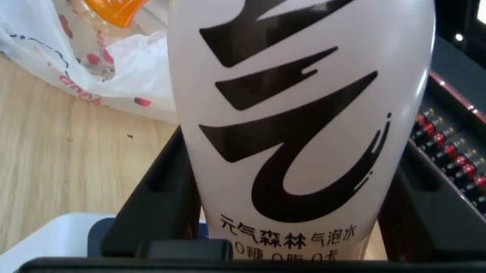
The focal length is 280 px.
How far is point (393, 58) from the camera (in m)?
0.057
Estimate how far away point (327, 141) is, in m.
0.064
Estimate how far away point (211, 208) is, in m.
0.083
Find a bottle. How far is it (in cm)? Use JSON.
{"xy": [297, 93], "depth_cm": 5.9}
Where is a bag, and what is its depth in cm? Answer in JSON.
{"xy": [29, 33], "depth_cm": 22.1}
